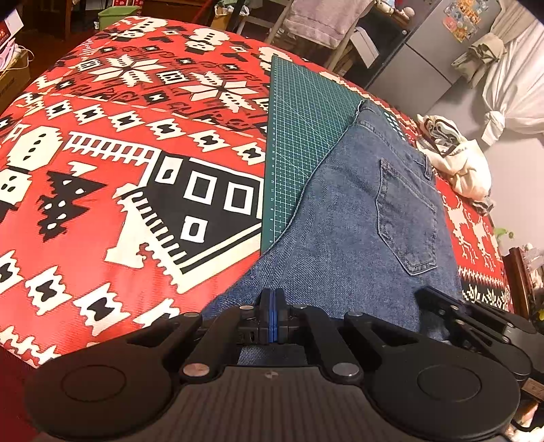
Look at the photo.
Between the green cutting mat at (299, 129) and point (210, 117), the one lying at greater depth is the green cutting mat at (299, 129).
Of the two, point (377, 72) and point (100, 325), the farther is point (377, 72).
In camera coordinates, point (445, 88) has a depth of 48.3 inches.
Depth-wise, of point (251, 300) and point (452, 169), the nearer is point (251, 300).
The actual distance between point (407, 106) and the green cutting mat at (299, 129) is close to 66.3 inches.
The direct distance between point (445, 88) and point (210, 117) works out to 73.0 inches.
